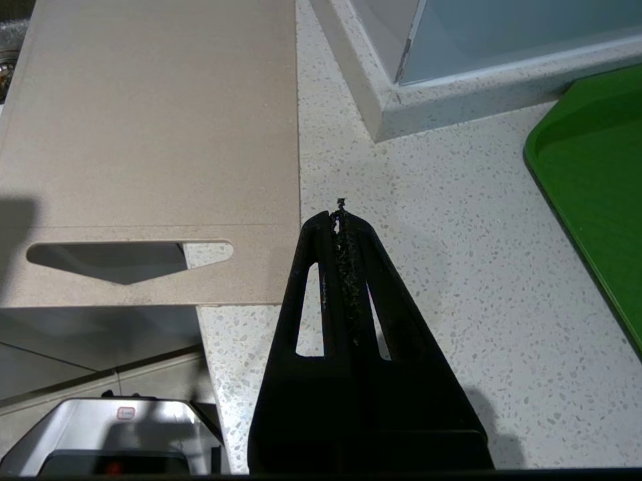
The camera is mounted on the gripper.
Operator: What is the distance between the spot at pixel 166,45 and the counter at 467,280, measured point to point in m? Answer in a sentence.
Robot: Measured point to point, the spot at pixel 166,45 and the counter at 467,280 are 0.331m apart.
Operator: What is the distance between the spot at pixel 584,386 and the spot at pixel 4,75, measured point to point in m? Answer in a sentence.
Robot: Measured point to point, the spot at pixel 584,386 and the spot at pixel 4,75 are 0.810m apart.
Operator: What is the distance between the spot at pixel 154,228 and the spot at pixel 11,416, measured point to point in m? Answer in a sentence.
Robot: Measured point to point, the spot at pixel 154,228 and the spot at pixel 11,416 are 1.115m apart.
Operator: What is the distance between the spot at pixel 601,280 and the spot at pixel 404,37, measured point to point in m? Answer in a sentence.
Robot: Measured point to point, the spot at pixel 601,280 and the spot at pixel 404,37 are 0.224m apart.
